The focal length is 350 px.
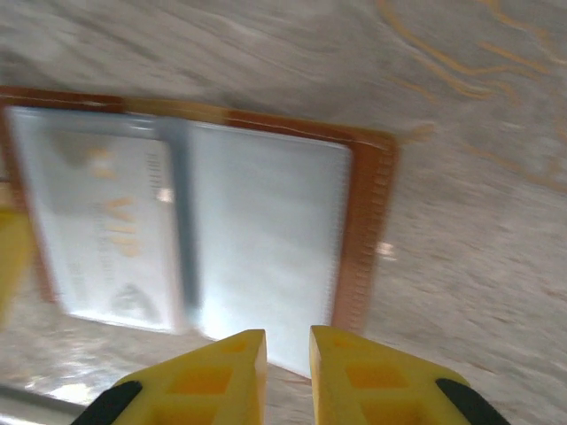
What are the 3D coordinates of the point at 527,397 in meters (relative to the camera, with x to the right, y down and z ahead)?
(0.113, 0.086, 0.160)

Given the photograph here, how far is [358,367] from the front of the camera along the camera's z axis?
7.1 cm

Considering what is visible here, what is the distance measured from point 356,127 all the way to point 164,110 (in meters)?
0.070

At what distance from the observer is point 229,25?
0.114 metres

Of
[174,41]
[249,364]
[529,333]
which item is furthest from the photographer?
[529,333]

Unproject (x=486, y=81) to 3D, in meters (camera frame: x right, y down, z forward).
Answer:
(0.065, -0.042, 0.110)

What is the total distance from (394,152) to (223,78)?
6.6cm

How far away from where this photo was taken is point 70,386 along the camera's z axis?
20.9 centimetres

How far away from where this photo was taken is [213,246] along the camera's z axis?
13.5cm

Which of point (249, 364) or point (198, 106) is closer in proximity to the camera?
point (249, 364)

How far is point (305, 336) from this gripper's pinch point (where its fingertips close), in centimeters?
5.7

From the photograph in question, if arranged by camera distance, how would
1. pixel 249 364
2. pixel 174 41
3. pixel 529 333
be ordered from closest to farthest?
pixel 249 364, pixel 174 41, pixel 529 333

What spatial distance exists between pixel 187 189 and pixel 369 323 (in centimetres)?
9.9

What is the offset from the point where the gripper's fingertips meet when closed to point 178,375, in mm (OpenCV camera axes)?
(-22, -3, -25)

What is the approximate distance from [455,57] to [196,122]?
8.8 centimetres

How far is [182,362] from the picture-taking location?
72 millimetres

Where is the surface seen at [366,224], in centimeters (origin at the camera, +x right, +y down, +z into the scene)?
(3.0, 0.4, 12.7)

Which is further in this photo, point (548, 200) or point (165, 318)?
point (165, 318)

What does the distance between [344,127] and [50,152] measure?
11.2 centimetres

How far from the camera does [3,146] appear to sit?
14.1 centimetres

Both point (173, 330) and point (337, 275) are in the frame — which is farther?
point (173, 330)

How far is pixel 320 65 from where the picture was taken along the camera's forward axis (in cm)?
11.5

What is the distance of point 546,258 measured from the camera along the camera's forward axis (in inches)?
5.15

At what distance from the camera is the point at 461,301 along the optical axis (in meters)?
0.144

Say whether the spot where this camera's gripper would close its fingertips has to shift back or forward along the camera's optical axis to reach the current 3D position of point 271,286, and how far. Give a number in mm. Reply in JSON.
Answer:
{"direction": "forward", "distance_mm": 45}

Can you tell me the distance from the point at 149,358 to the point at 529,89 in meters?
0.208

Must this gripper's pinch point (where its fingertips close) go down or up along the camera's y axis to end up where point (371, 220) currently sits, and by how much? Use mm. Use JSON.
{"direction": "up", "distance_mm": 32}
